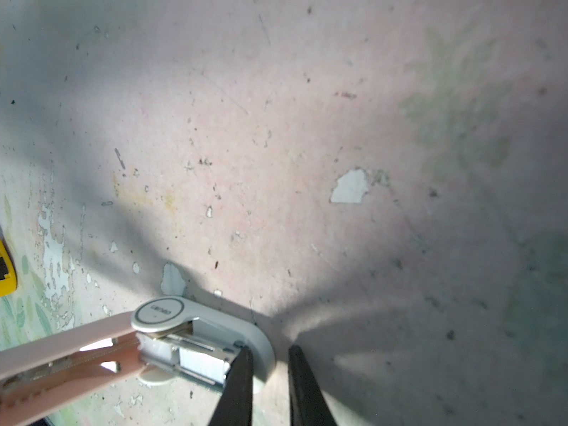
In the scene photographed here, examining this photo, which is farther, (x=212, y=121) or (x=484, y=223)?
(x=212, y=121)

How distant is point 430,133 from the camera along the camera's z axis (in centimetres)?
6.7

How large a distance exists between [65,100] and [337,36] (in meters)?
0.168

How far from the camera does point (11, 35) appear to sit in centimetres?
16.2

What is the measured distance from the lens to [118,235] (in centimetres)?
13.9

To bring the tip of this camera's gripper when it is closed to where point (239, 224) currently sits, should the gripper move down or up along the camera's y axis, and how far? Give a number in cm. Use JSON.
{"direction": "up", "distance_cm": 4.9}

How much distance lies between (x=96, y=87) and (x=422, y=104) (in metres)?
0.156

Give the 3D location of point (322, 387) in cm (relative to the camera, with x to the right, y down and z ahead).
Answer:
(1.5, 6.3, 9.1)

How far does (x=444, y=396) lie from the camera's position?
0.241ft

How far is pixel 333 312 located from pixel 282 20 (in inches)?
3.63

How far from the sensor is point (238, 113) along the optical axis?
0.091m

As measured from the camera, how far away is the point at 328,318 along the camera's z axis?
0.086 m

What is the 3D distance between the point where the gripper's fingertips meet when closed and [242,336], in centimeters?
1.2

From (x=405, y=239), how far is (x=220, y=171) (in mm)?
70

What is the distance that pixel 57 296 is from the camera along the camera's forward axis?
0.196m

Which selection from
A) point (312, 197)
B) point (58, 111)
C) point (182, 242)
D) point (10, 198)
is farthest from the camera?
point (10, 198)

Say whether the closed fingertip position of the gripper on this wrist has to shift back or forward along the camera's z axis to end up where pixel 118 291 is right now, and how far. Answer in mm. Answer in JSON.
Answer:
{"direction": "forward", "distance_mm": 57}

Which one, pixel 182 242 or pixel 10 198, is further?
pixel 10 198

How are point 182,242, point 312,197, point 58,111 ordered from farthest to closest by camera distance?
point 58,111
point 182,242
point 312,197

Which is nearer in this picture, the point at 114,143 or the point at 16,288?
the point at 114,143

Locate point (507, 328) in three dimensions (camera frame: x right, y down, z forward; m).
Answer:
(0.057, 0.028, 0.065)

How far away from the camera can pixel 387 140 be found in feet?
0.233

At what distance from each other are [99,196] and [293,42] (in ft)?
0.458

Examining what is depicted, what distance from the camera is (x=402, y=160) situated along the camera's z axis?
70 millimetres

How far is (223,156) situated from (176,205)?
0.119 feet

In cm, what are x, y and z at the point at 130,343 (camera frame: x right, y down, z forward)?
(-6.7, 5.3, 9.9)

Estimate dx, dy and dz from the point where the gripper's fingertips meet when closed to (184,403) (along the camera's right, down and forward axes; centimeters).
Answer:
(-5.2, 5.1, 4.2)
